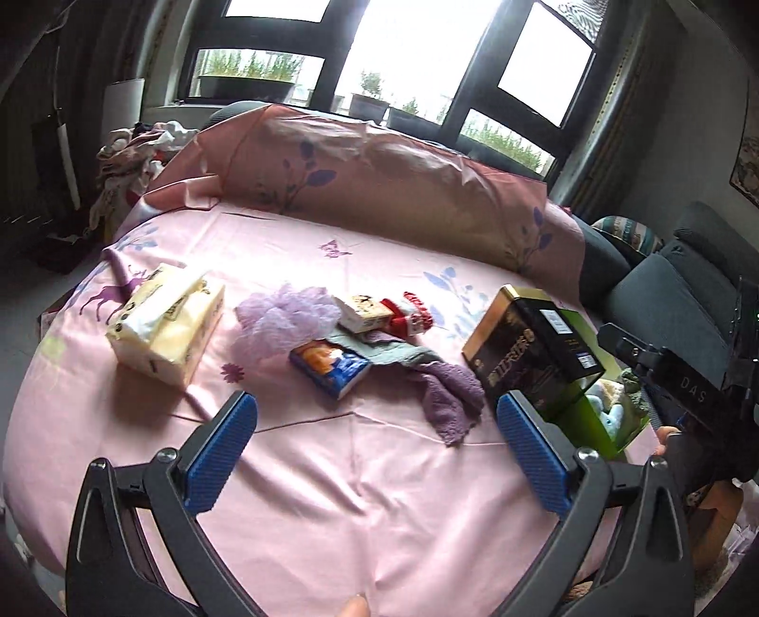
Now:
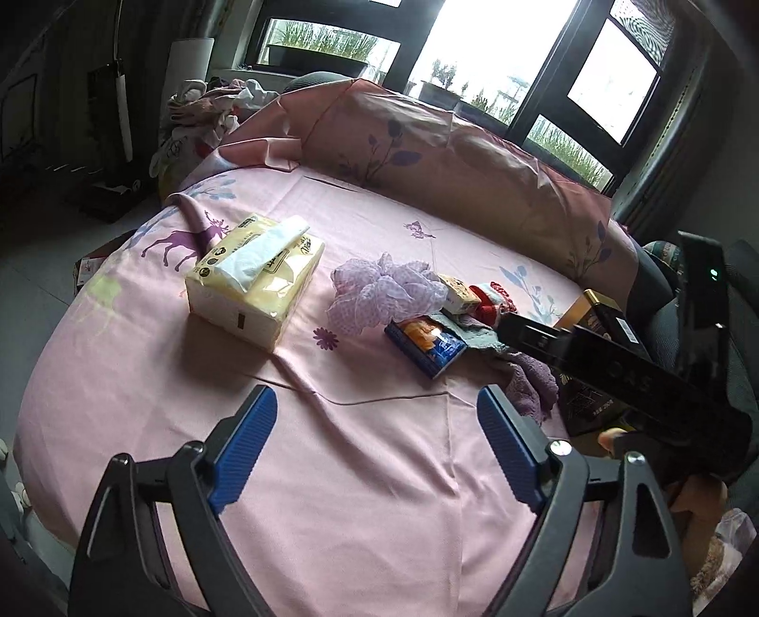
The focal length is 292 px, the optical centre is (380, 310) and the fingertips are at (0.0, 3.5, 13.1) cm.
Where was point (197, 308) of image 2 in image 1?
[121, 358]
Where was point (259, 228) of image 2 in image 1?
[163, 278]
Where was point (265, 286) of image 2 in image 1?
[167, 334]
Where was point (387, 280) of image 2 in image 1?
[273, 312]
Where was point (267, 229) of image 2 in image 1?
[170, 278]
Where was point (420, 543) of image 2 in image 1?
[330, 560]
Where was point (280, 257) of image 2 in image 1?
[180, 304]
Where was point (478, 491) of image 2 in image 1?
[390, 507]
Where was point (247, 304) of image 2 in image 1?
[153, 352]
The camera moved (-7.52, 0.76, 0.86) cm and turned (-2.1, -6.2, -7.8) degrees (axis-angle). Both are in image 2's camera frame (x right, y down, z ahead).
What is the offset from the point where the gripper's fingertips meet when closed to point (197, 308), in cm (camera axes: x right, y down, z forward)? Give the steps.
Match in image 1: (121, 358)
Lens distortion: too large to triangulate
Depth ≈ 21.7 cm
Right of the camera ≈ -15.9 cm
Down from the camera ≈ -0.2 cm
Offset = (right, down, depth) - fingertips = (-15.9, -0.2, 21.7) - (0.0, 3.5, 13.1) = (-15.9, -3.7, 8.6) cm
Is that point where the fingertips would close? no
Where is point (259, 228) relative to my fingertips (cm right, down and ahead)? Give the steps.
Match in image 1: (163, 278)
Lens distortion: too large to triangulate
Depth ≈ 25.3 cm
Right of the camera ≈ -11.5 cm
Down from the camera ≈ -7.9 cm
Offset = (right, down, depth) - fingertips = (-11.5, -7.9, 25.3) - (0.0, 3.5, 13.1) = (-11.5, -11.4, 12.2) cm
Is that point where the fingertips would close? no
